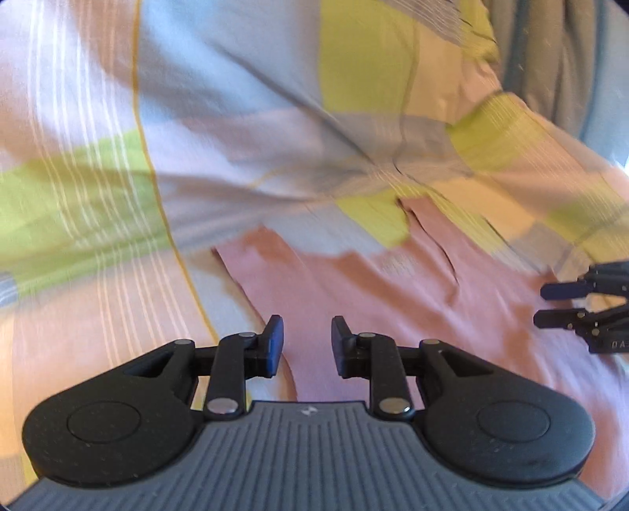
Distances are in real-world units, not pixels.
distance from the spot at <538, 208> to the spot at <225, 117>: 484 millimetres.
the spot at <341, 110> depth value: 276 millimetres.
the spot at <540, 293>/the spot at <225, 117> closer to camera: The spot at <225, 117>.
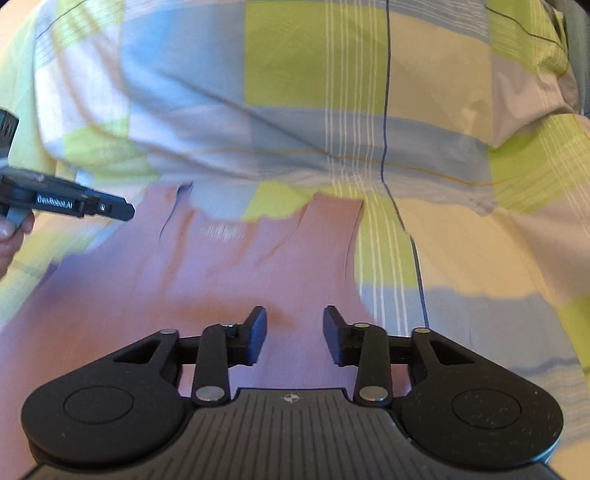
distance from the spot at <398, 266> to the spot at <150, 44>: 380 millimetres.
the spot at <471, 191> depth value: 315 millimetres.
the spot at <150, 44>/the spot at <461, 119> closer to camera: The spot at <150, 44>.
